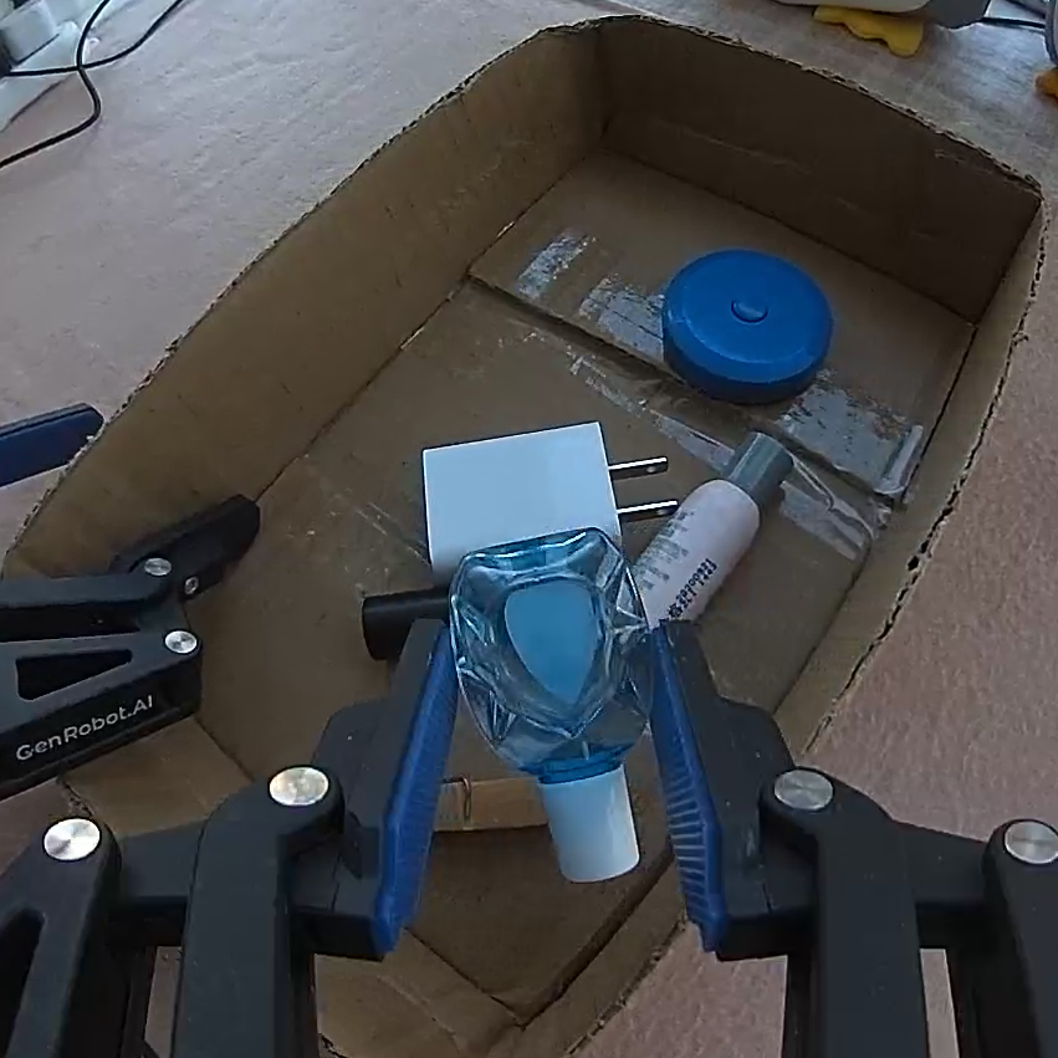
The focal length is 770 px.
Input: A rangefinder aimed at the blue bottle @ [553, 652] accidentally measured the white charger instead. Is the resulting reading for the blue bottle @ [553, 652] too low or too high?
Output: too high
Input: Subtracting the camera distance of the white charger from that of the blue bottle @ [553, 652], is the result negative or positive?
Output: negative
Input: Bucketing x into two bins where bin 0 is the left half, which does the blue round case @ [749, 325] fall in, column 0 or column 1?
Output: column 1
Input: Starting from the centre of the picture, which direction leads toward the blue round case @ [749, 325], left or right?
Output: right
